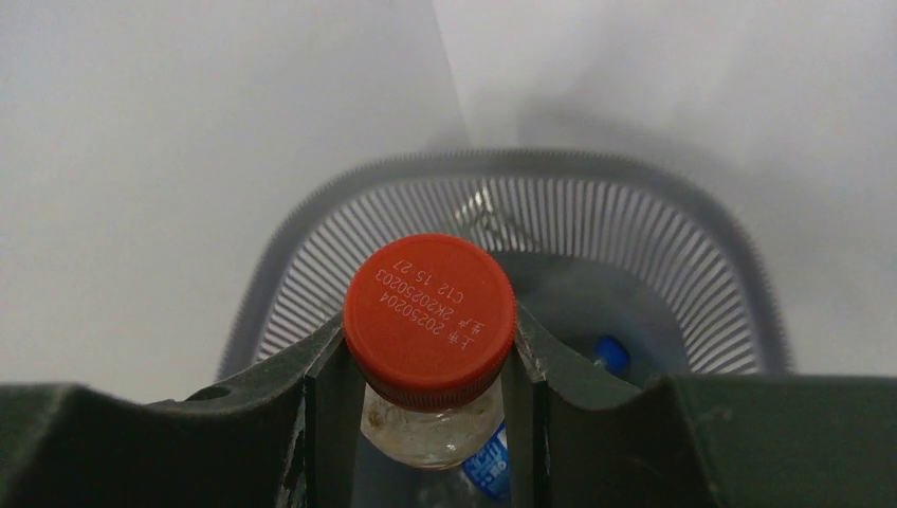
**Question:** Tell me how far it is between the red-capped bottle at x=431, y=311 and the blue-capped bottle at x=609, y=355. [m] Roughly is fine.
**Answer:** Estimated: 0.34m.

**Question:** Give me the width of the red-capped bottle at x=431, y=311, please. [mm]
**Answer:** Probably around 34mm.

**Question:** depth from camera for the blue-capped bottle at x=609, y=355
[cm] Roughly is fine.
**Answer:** It's about 40cm away.

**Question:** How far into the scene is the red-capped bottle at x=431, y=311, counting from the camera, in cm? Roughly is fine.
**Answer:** Depth: 10cm.

